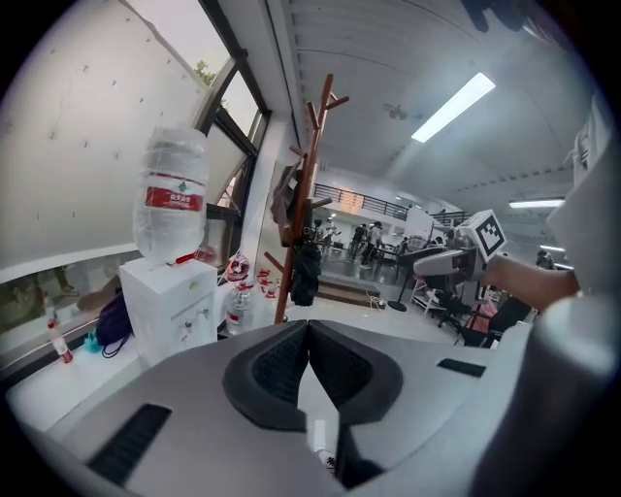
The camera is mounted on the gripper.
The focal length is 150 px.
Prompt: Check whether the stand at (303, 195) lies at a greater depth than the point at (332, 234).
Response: Nope

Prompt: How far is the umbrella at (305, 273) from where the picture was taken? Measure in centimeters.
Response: About 42.2 cm.

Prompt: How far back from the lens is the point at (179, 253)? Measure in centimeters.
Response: It's roughly 40.9 cm from the lens.

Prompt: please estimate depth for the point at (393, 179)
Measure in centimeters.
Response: 318.0 cm.

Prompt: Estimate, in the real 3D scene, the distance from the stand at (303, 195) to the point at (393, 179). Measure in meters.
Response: Roughly 3.832 m in a straight line.

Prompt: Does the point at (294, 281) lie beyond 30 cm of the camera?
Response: Yep

